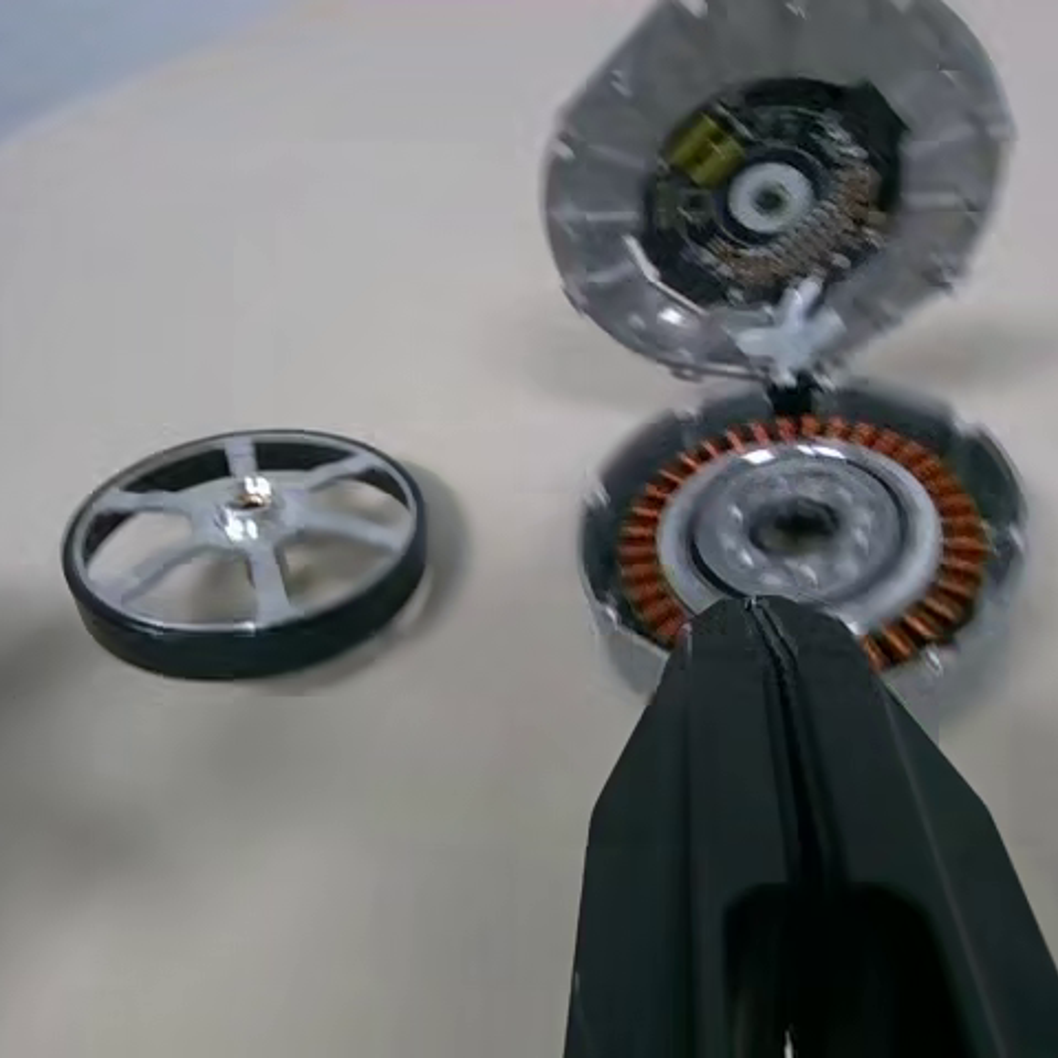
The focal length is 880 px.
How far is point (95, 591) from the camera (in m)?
0.195
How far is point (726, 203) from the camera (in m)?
0.180
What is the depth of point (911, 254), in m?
0.190
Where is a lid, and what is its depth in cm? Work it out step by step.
Position in the image: (772, 177)
Edge pixels: (545, 190), (995, 190)
Apparent span = 995 - 545 = 450 px
Actual span ≈ 9.1 cm
Depth = focal length × actual span / apparent span = 880 × 9.1 / 450 = 17.8 cm
